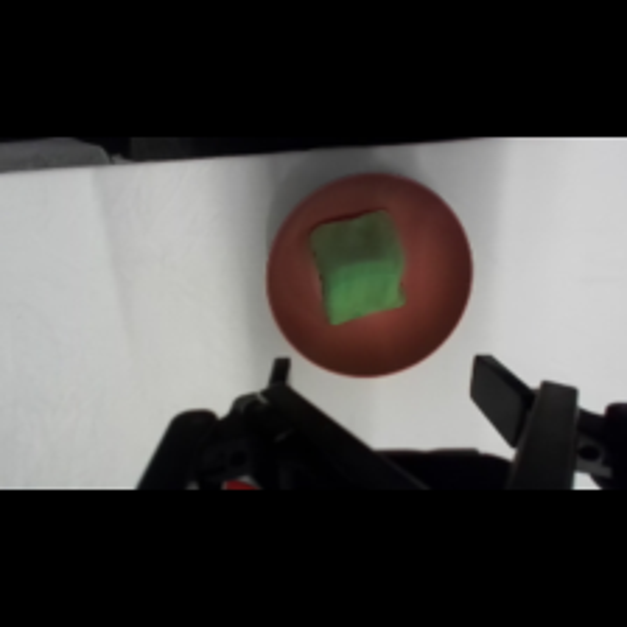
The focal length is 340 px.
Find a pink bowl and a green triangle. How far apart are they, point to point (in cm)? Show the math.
Pink bowl: at (438, 331), depth ≈ 30.7 cm
Green triangle: at (359, 270), depth ≈ 29.3 cm
Gap across the image ≈ 9.1 cm
Depth gap = 30.7 - 29.3 = 1.4 cm
Straight-line distance = √(gap across the image² + depth gap²) = √(9.1² + 1.4²) = 9.2 cm
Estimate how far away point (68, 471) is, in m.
0.381
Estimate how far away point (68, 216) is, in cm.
31.4
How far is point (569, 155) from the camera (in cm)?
32.2
